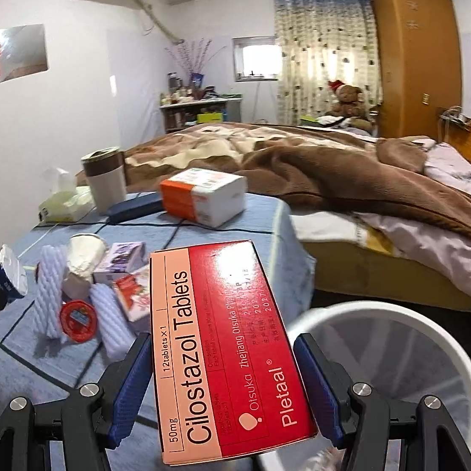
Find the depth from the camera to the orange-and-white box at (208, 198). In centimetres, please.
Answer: roughly 38.9 centimetres
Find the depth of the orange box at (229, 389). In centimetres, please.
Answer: roughly 9.2 centimetres
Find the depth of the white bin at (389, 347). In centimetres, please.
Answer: roughly 26.3 centimetres
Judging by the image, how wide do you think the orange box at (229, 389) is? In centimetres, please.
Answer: roughly 5.6 centimetres
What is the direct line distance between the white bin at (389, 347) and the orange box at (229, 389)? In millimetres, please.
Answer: roughly 269 millimetres
